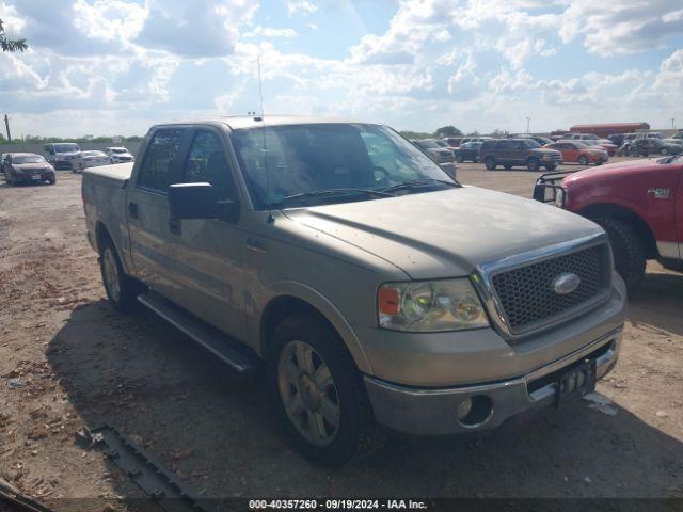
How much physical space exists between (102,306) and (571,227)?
5.19 meters

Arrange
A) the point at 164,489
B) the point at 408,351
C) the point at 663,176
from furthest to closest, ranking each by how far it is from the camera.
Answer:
the point at 663,176 → the point at 164,489 → the point at 408,351

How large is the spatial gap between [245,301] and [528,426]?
1.92 metres

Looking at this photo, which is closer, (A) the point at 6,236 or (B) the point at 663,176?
(B) the point at 663,176

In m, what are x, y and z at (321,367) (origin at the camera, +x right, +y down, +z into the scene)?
(-0.10, 0.59, 3.06)

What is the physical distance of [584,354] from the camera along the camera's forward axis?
305 centimetres

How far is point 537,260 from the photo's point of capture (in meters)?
2.90

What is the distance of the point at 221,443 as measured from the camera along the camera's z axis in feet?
11.7

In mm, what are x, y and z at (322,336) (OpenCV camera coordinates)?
(-94, 408, 2941)

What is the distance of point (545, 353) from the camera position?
278 cm

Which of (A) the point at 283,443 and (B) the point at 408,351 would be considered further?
(A) the point at 283,443

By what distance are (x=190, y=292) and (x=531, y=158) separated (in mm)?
28708

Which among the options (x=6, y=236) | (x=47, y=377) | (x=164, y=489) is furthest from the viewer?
(x=6, y=236)

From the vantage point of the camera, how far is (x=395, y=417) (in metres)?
2.65

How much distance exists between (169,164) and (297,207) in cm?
173

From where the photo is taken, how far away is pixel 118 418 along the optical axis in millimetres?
3922

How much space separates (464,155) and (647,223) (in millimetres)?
36215

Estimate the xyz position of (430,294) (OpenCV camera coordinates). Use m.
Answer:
(0.41, 0.18, 2.65)

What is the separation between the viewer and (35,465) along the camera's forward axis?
3.42 meters

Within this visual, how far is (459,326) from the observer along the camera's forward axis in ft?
8.68

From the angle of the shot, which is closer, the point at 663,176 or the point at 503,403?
the point at 503,403

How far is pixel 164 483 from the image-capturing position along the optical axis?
10.3 feet

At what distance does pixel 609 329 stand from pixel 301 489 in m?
1.90
